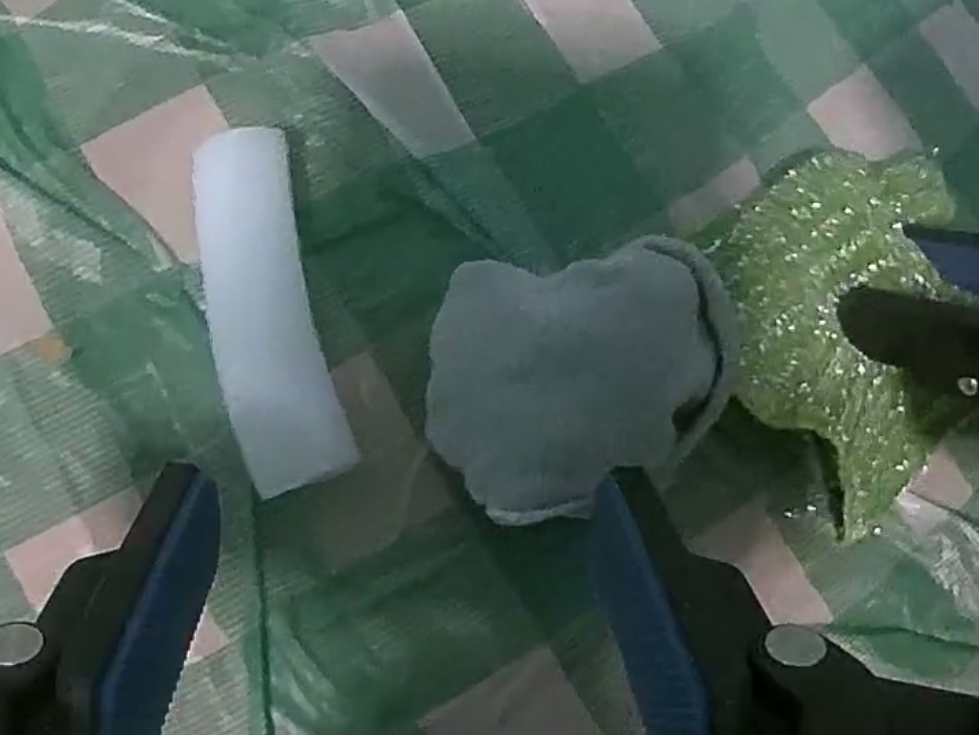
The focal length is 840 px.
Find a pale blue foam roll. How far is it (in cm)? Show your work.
Location: (279, 394)
Opposite edges: (221, 134), (305, 484)
Size in pixels = sqrt((305 - 221)**2 + (484 - 134)**2) = 360 px
Physical size ~ 6.9 cm
Depth = focal length * physical size / size in pixels = 840 * 6.9 / 360 = 16.1 cm
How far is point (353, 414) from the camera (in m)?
0.164
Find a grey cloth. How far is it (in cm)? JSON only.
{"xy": [591, 369], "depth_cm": 13.3}
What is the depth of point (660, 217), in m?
0.188
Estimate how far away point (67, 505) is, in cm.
14.7
